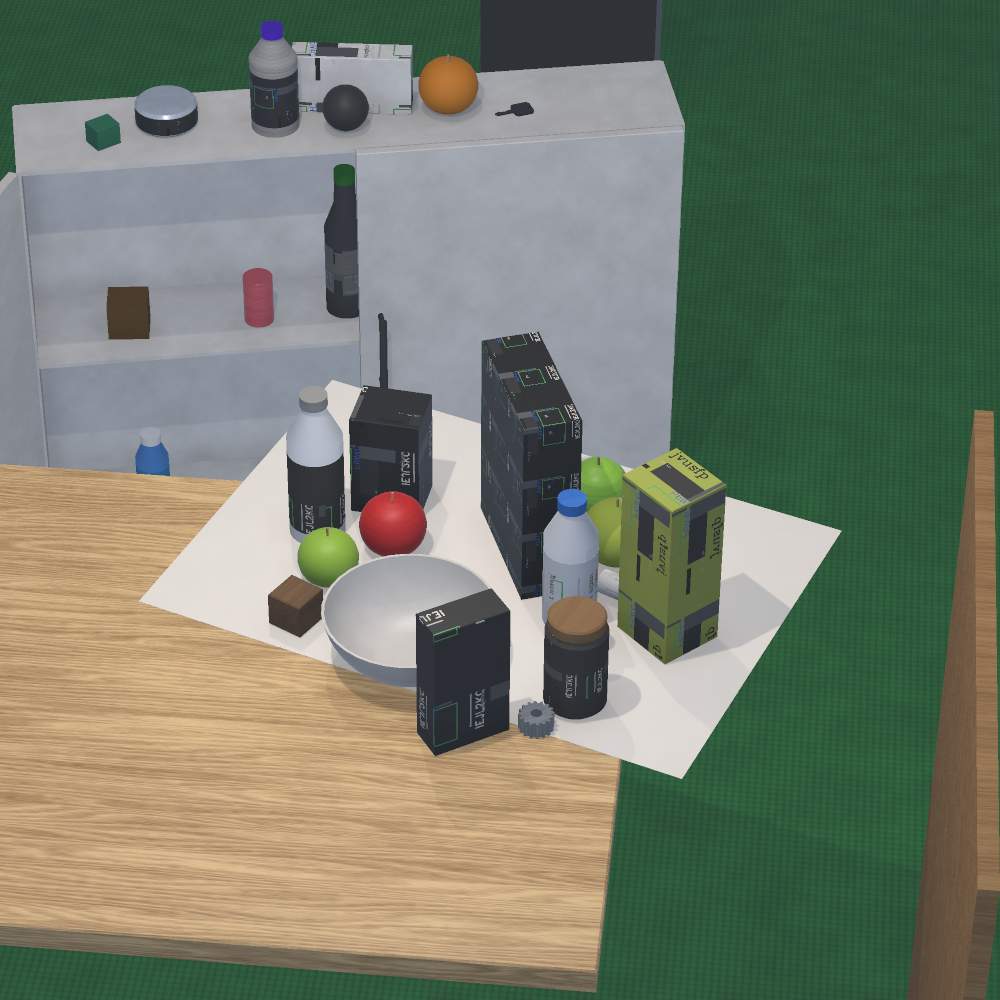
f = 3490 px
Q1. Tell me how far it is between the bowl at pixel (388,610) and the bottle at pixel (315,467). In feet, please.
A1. about 0.6 ft

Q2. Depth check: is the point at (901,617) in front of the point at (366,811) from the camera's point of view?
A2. no

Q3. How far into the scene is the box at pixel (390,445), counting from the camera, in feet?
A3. about 12.2 ft

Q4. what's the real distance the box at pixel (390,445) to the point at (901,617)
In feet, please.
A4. about 4.7 ft

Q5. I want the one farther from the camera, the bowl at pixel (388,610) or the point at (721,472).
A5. the point at (721,472)

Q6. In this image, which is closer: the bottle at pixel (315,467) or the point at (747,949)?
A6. the bottle at pixel (315,467)

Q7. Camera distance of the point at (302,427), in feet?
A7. about 12.0 ft

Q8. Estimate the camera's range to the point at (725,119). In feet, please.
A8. about 19.6 ft

